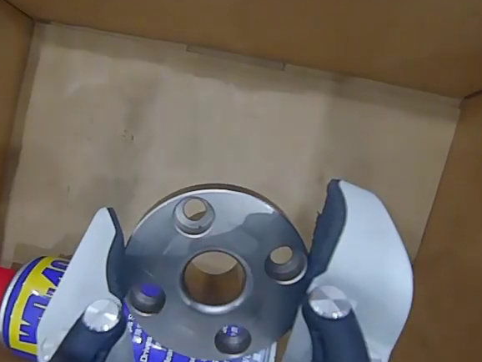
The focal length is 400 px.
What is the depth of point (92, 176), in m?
0.276
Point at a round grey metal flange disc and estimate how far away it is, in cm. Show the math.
Position in the image: (241, 224)
Opposite edges: (215, 187), (215, 359)
Span in the image = 359 - 187 = 172 px
Real span: about 5.0 cm
Distance from the camera = focal length * real span / span in the image = 400 * 5.0 / 172 = 11.6 cm
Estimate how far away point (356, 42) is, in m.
0.192
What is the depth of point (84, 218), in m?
0.280
